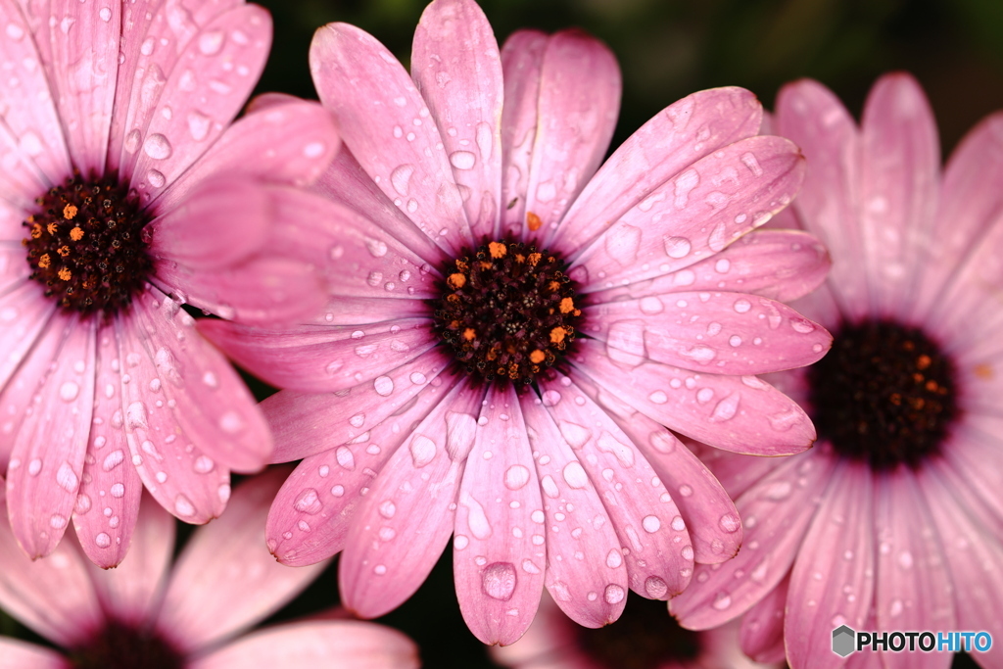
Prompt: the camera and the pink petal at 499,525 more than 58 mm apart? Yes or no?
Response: yes

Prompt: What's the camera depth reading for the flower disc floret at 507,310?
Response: about 89 mm

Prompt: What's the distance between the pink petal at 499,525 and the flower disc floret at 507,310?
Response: about 19 mm

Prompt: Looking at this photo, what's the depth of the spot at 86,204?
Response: about 84 mm

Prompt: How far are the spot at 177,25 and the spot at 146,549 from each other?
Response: about 49 mm

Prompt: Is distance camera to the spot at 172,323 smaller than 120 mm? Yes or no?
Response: yes

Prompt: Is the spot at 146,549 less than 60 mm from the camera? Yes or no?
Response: no

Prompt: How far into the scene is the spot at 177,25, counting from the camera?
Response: about 79 mm

